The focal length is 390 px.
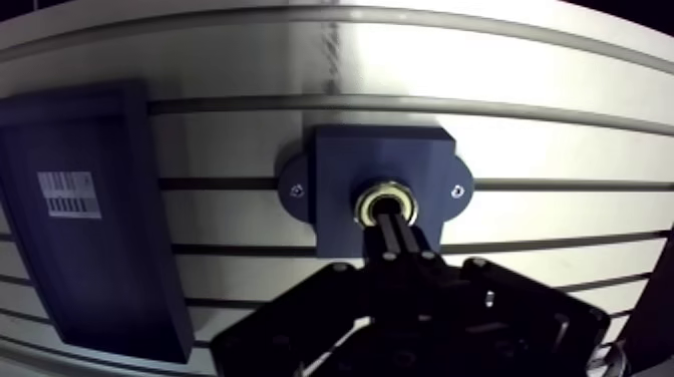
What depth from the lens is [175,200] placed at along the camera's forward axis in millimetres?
236

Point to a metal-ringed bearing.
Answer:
[369, 204]

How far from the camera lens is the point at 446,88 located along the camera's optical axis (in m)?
0.205

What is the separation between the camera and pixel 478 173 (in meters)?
0.229

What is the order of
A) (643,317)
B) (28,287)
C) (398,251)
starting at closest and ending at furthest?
(398,251), (28,287), (643,317)

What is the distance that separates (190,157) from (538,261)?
26.1 centimetres

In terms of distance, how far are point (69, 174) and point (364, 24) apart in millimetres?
210

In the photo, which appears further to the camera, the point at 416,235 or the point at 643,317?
the point at 643,317

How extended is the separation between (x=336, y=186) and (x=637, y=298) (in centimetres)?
35.4

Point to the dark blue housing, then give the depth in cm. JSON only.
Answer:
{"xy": [386, 160], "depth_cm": 19.9}

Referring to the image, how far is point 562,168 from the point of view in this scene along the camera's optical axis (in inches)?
8.96

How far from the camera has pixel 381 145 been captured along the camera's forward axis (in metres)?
0.197

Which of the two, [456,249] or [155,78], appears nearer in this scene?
[155,78]

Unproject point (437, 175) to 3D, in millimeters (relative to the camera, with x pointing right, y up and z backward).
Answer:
(63, 9, -203)

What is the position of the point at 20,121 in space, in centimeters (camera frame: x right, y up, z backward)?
(-18.3, 4.3, -17.7)

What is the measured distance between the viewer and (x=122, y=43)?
190 mm

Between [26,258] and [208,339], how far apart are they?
0.163 metres

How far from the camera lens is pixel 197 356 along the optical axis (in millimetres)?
305

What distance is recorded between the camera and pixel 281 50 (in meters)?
0.196
